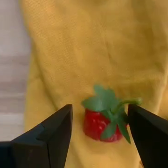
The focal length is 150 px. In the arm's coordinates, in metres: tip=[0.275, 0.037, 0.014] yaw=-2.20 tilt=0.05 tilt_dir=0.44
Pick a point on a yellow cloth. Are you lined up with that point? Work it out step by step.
Yellow cloth: at (122, 46)
Spot straight below the gripper: (102, 110)
Error right in the image ≈ 0.013 m
Error up in the image ≈ 0.043 m
Image right, in the arm's axes = (cos(yaw), sin(yaw)) = (cos(-2.20), sin(-2.20)) = (-0.589, -0.808)
Image up, in the arm's axes = (-sin(yaw), cos(yaw)) = (0.808, -0.589)
Move = error right × image right + error up × image up = 0.013 × (-0.589, -0.808) + 0.043 × (0.808, -0.589) = (0.027, -0.036) m
New position = tip + move = (0.275, 0.037) + (0.027, -0.036) = (0.302, 0.001) m
Distance to move = √(0.027² + (-0.036)²) = 0.045 m
Lined up (within 0.02 m)? 0.045 ≥ 0.02, so no
